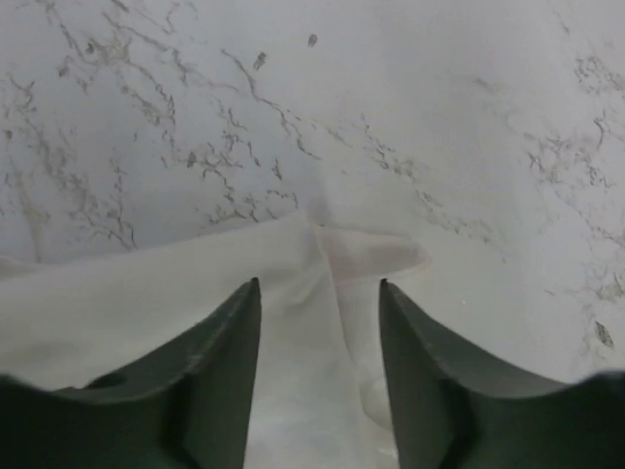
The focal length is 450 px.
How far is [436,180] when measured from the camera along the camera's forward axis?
209 mm

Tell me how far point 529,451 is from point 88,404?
4.6cm

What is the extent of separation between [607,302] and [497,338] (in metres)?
0.054

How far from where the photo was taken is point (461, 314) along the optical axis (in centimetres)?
20.5

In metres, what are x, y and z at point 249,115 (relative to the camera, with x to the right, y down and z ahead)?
(-0.029, -0.056, 0.212)

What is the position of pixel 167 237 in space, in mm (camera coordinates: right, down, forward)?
(-67, 2, 209)

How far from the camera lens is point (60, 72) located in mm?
215

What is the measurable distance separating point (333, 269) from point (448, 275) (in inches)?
2.07

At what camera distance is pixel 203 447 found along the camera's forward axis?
0.264ft

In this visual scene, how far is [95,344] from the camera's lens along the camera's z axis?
0.661 ft

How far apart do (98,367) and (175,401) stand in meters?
0.161

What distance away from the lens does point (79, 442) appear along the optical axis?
1.86 inches

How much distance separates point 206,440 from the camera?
0.269 feet

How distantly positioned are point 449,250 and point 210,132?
0.124 metres

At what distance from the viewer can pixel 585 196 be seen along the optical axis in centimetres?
20.7

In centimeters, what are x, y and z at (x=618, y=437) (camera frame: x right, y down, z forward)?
(2.4, 1.6, 3.4)

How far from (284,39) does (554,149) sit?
138 millimetres

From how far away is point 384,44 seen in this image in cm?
21.3
